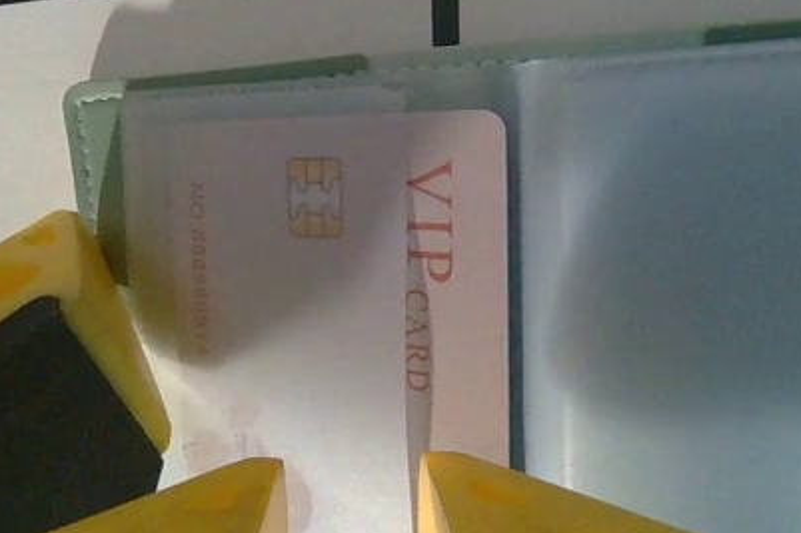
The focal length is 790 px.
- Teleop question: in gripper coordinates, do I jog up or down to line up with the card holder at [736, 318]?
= up
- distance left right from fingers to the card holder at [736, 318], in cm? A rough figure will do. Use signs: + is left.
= -4
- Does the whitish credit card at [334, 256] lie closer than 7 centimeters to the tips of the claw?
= Yes.
